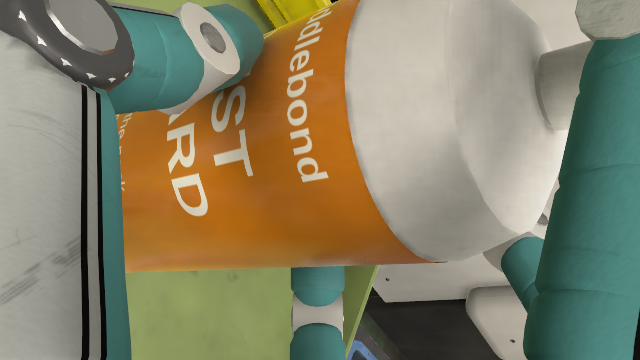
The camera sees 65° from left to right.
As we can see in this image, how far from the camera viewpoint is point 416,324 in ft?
5.338

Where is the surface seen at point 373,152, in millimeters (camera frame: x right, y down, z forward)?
(10, -5, 92)

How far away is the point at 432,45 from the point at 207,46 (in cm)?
4.1

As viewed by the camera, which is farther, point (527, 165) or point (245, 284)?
point (245, 284)

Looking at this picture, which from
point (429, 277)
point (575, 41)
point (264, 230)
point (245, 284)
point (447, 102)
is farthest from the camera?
point (429, 277)

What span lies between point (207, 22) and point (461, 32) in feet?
0.159

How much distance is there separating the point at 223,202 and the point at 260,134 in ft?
0.073

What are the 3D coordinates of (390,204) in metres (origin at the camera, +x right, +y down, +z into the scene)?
(0.013, 0.005, 0.095)

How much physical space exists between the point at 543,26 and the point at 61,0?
92.2cm

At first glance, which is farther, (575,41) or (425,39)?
(575,41)

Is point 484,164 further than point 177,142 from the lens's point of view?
No

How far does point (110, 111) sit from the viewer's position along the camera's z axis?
0.063 metres

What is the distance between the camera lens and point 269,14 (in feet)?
1.293

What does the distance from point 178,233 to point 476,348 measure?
64.49 inches

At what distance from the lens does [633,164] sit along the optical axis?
47 millimetres

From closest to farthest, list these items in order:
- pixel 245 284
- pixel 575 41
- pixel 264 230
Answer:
1. pixel 264 230
2. pixel 245 284
3. pixel 575 41

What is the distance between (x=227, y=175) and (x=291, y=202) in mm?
18

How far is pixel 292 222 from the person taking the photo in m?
0.112

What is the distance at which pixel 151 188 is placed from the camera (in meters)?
0.137

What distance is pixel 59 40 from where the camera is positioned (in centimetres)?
6.0

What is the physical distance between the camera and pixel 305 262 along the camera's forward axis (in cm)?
12.8

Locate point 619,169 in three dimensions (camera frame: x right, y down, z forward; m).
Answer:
(0.028, -0.001, 0.047)

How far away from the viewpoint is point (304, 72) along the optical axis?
0.334 ft
